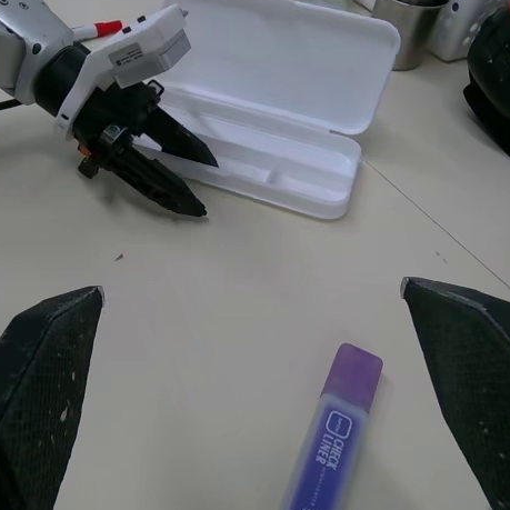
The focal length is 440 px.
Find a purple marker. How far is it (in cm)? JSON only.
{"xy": [327, 456], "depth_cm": 20.3}
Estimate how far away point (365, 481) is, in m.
0.21
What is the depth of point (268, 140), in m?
0.38
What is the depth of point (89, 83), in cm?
26.2
